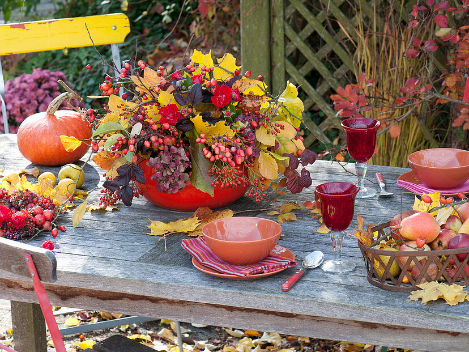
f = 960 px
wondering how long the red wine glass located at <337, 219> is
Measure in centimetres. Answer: Maybe 16 cm.
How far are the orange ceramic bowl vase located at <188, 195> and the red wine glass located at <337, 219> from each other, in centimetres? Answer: Straight line: 45 cm.
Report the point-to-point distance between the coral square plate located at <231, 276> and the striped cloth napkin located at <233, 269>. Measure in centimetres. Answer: Estimated: 2 cm.
